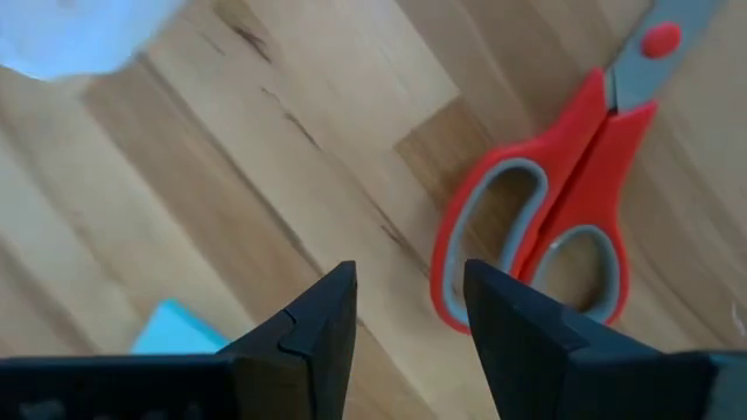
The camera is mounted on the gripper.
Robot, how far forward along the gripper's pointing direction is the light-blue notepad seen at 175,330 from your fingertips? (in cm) 5.3
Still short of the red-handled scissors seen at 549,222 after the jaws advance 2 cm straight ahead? yes
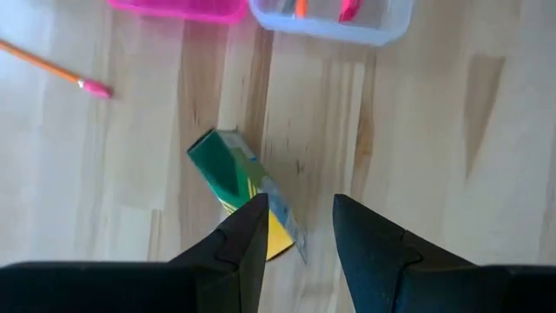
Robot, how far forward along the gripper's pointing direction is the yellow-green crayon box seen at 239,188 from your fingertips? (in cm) 8.5
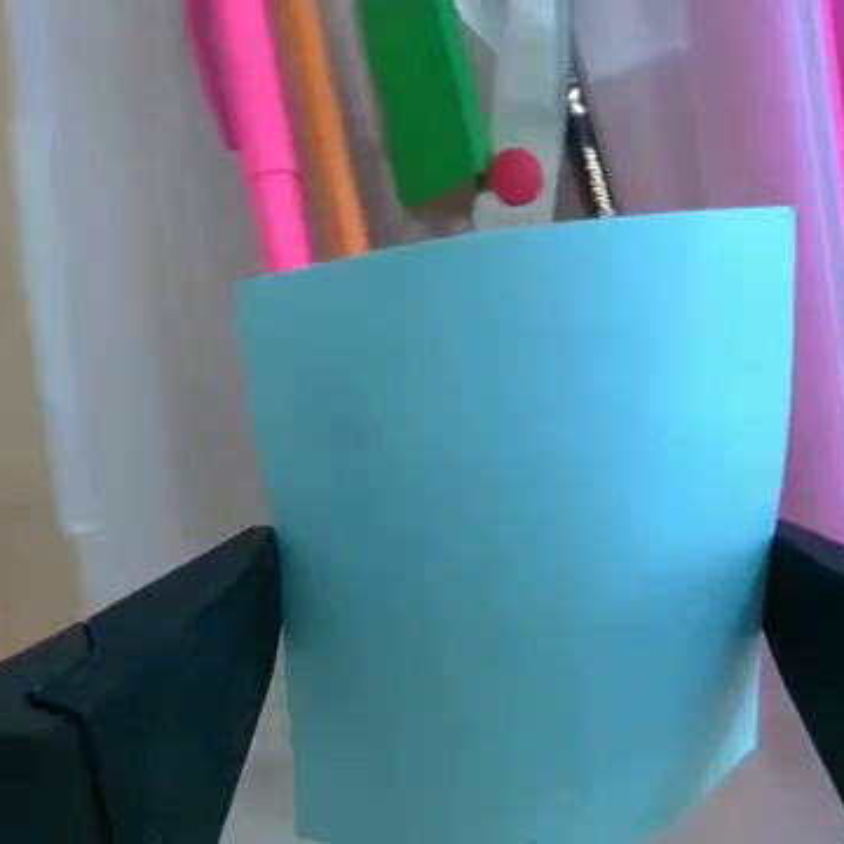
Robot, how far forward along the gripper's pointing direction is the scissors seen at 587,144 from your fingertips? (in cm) 6.0
